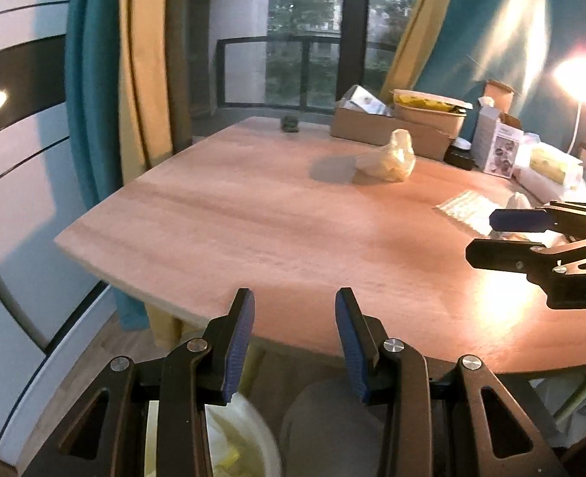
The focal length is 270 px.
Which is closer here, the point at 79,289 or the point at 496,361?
the point at 496,361

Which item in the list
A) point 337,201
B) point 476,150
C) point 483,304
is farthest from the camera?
point 476,150

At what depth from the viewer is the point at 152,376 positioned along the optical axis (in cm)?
6.8

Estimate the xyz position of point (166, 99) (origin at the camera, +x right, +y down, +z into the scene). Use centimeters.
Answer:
(-31.6, -34.0, 54.4)

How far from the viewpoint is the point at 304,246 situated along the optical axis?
249mm

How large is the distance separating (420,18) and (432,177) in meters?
0.365

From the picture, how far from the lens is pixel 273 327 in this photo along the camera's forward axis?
17.8 cm

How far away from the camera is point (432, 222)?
0.295m

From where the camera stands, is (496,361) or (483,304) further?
(483,304)

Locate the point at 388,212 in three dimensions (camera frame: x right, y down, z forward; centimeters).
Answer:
(11.6, -3.1, 30.8)

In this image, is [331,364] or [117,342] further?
[117,342]

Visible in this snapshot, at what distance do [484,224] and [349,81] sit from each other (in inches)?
20.30

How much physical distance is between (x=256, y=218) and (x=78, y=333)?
1.008 meters

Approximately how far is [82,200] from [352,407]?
1.005 metres

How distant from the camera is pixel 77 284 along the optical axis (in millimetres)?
771

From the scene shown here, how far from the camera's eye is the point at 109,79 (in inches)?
18.65

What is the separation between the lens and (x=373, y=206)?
316mm

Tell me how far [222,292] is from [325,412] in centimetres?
24.1

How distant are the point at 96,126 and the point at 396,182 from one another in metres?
0.718

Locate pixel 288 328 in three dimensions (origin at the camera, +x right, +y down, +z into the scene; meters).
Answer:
(-0.003, 0.062, 0.179)

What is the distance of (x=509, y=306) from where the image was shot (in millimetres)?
187

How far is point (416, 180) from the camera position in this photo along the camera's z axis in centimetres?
39.6

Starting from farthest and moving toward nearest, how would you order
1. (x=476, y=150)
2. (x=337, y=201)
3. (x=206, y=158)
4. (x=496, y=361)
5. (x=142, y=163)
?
(x=142, y=163) > (x=476, y=150) > (x=206, y=158) > (x=337, y=201) > (x=496, y=361)
